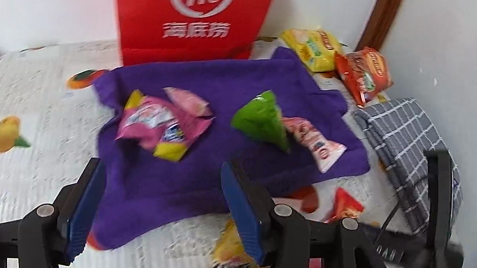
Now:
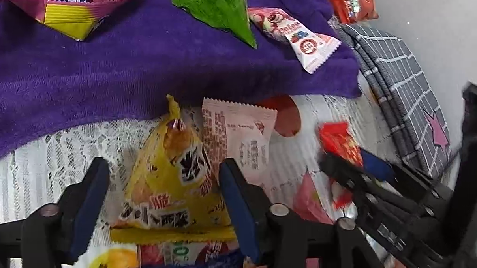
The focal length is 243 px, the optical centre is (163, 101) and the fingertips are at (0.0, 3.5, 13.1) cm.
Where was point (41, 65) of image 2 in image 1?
[154, 183]
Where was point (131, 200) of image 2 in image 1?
[219, 260]
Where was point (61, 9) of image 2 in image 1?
[167, 146]
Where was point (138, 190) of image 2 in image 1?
[223, 255]
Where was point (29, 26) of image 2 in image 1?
[138, 151]
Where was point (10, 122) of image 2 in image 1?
[142, 221]
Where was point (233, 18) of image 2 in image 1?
[274, 136]
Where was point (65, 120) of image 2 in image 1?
[175, 217]
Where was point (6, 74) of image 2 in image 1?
[136, 192]
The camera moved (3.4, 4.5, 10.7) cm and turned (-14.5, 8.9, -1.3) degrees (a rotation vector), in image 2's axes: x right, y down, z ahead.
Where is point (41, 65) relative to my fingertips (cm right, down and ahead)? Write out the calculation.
Match in image 1: (154, 183)
Lens distortion: too large to triangulate
Depth by eye ≈ 15.5 cm
Right of the camera ≈ -8.6 cm
Down from the camera ≈ -2.5 cm
Offset = (right, down, depth) − fingertips = (-8.6, -2.5, 15.5) − (0.0, 3.5, 13.1) = (-8.6, -6.0, 2.4) cm
Between the fingers? no
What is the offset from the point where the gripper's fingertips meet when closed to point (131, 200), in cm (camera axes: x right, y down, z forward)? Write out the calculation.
Match in image 1: (219, 260)
Lens distortion: too large to triangulate
Depth by eye ≈ 11.5 cm
Right of the camera ≈ -1.6 cm
Down from the camera ≈ 5.0 cm
Offset = (right, down, depth) − fingertips = (-1.6, 5.0, 11.5) − (0.0, 3.5, 13.1) = (-1.6, 1.5, -1.6) cm
Between the fingers? maybe
